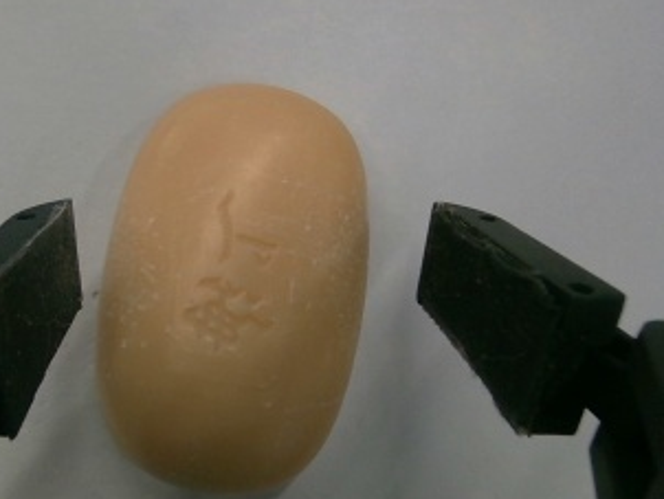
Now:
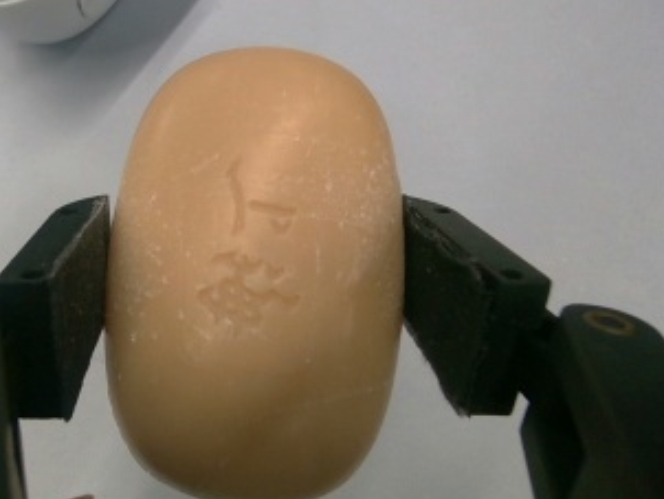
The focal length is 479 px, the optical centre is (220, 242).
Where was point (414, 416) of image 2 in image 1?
[344, 34]
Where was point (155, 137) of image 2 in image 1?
moved
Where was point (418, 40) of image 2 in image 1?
out of view
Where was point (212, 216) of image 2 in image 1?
moved
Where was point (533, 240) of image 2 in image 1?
out of view
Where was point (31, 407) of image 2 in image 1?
on the gripper
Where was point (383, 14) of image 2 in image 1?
out of view
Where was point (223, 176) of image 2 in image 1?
moved
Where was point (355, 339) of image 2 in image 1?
moved
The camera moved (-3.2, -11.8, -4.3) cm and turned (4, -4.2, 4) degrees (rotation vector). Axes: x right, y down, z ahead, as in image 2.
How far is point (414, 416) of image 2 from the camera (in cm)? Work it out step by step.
In image 1: (344, 34)
Lens distortion: small
Without the rotation = (344, 34) rotated by (-4, 4.2, -4) degrees = (364, 60)
Disparity in y = 60 - 416 = -356 px
Pixels from centre = 60 - 242 = -182 px
Depth = (focal length × move down - pixels from centre × move ahead) / disparity = (479 × (-11.8) - (-182) × (-4.3)) / (-356) = (-5652.2 - 782.6) / (-356) = -6434.8 / (-356) = 18.1 cm
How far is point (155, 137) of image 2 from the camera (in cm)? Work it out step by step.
In image 1: it moved, so can't triangulate
Depth by eye ≈ 9.8 cm
